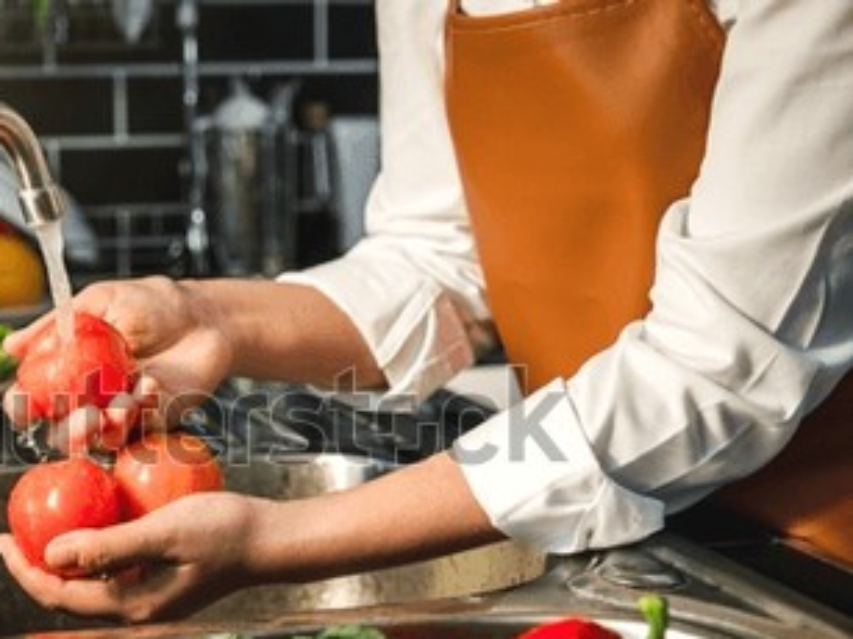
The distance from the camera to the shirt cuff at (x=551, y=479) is 1.601m.
